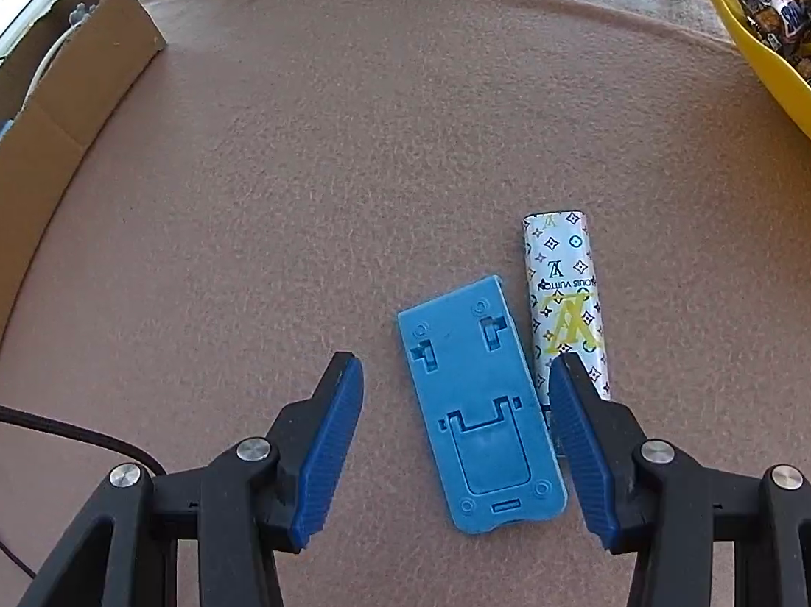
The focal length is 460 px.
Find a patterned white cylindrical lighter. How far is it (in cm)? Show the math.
Location: (560, 268)
Edge pixels: (532, 314), (599, 306)
Size in pixels = √((599 - 532)² + (314 - 306)²) = 67 px
Real size ≈ 2.2 cm
Depth = focal length · real size / size in pixels = 460 · 2.2 / 67 = 15.1 cm
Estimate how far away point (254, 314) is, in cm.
16.3
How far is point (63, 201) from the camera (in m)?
0.209
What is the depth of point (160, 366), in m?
0.158
